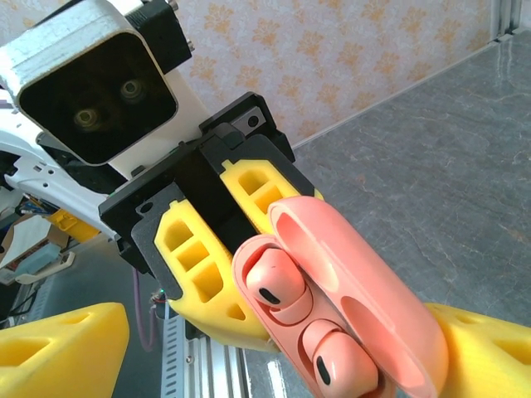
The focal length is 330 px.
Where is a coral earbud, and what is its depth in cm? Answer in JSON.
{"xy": [275, 282], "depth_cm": 8.8}
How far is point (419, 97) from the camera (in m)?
0.646
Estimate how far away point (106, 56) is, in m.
0.094
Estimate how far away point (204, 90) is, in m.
0.674
